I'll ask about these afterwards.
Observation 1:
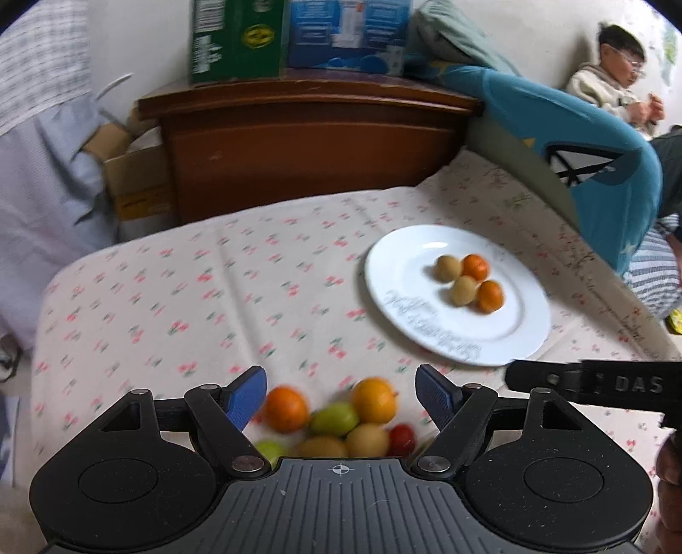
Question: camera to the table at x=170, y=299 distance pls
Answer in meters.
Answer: 0.273 m.

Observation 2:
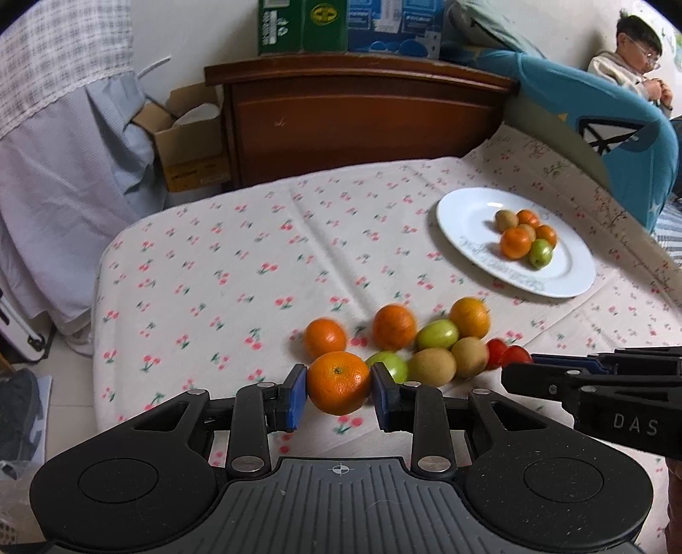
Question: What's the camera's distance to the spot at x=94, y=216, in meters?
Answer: 0.408 m.

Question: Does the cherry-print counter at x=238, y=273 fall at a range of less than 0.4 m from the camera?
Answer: Yes.

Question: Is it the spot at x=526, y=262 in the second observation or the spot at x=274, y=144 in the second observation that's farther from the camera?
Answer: The spot at x=274, y=144 in the second observation.

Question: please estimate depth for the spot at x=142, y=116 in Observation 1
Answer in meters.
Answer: 0.285 m.

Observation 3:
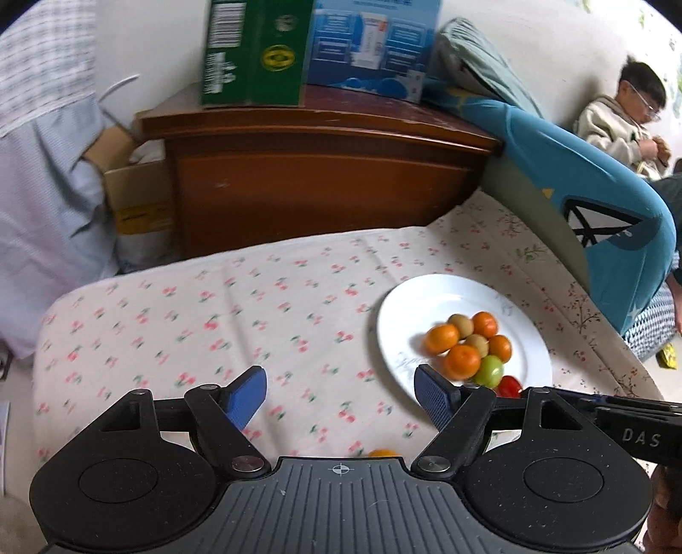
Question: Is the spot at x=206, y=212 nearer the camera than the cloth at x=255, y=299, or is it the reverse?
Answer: The cloth at x=255, y=299.

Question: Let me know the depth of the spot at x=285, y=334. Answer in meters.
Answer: 0.294 m.

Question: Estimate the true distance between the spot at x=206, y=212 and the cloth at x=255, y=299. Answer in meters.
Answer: 0.154 m.

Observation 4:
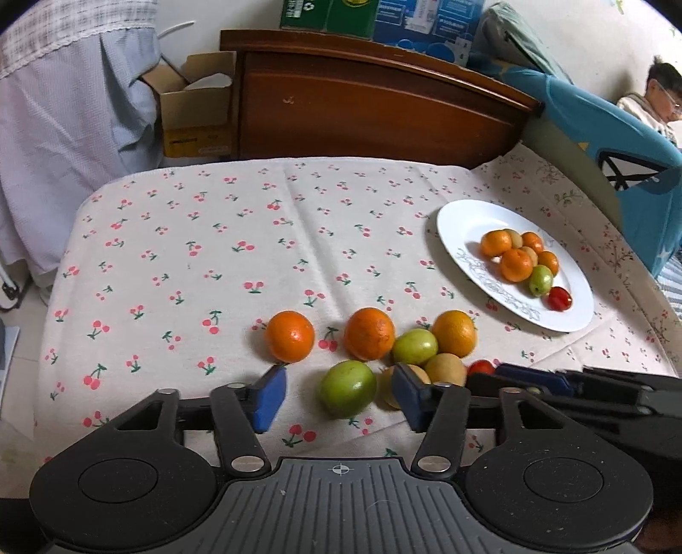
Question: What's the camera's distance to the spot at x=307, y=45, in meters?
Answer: 0.291 m.

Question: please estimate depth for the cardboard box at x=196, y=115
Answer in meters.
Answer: 0.439 m.

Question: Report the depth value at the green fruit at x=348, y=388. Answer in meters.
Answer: 0.158 m.

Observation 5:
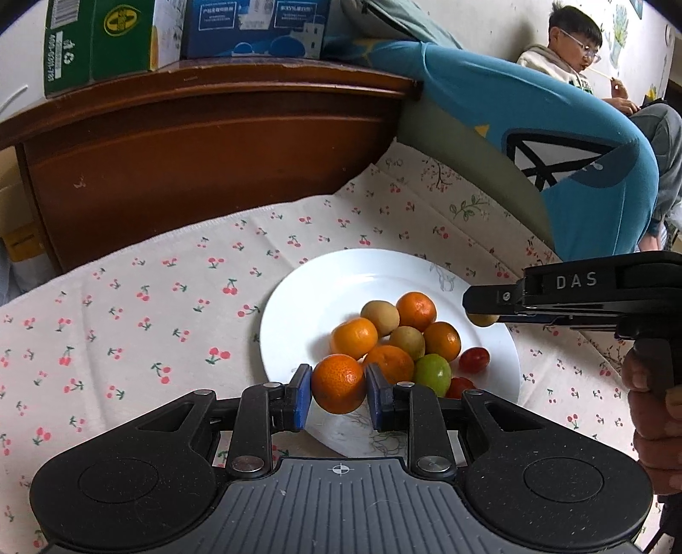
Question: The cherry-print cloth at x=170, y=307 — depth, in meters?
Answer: 0.226 m.

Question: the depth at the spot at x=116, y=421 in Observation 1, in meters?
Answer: 0.070 m.

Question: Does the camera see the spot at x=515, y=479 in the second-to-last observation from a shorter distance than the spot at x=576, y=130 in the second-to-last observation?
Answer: Yes.

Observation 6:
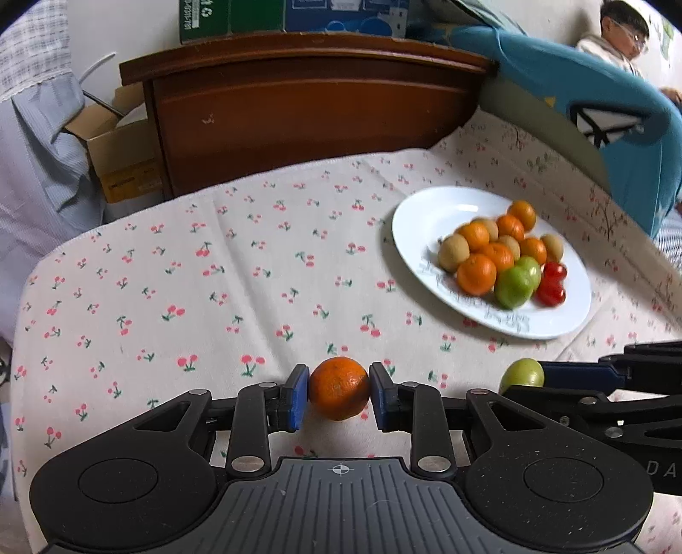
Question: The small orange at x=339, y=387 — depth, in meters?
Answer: 0.136 m.

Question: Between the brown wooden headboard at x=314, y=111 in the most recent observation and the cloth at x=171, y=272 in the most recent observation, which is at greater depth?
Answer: The brown wooden headboard.

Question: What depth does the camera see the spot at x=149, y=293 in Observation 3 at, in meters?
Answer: 0.296 m.

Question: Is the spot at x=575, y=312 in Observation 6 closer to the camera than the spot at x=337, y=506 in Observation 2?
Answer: No.

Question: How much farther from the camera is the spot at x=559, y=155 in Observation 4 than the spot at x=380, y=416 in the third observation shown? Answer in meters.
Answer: 0.119 m.

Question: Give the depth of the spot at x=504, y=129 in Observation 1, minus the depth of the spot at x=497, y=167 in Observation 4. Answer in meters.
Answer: -0.070 m.

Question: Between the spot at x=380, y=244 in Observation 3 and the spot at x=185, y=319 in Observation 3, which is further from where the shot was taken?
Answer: The spot at x=380, y=244 in Observation 3.

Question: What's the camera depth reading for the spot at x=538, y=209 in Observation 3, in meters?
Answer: 0.362 m.

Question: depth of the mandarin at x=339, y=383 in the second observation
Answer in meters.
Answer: 0.135 m.

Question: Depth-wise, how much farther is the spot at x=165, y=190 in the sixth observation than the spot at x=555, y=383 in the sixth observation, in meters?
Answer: 0.212 m.

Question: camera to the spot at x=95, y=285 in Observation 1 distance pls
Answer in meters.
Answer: 0.269 m.

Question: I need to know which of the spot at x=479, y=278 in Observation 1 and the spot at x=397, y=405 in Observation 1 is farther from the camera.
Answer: The spot at x=479, y=278 in Observation 1.

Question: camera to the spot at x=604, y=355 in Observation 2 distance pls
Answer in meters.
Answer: 0.141 m.

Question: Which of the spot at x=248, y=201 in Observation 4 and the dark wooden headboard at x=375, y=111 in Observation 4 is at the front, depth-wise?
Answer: The spot at x=248, y=201 in Observation 4.

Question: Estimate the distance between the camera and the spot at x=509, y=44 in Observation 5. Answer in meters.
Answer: 0.697 m.

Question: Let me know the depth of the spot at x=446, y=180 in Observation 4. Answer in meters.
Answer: 0.415 m.

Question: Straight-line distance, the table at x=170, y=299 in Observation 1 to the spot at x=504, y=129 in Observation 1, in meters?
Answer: 0.482 m.

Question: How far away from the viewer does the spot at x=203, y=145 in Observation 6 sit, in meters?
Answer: 0.328 m.

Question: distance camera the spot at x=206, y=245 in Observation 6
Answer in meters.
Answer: 0.253 m.

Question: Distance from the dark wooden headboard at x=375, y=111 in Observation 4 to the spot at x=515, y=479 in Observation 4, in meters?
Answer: 0.445 m.

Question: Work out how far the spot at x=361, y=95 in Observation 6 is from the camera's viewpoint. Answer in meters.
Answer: 0.344 m.

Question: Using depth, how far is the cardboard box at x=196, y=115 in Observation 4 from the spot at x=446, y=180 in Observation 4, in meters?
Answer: 0.421 m.

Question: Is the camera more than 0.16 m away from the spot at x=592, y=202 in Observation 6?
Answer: Yes.

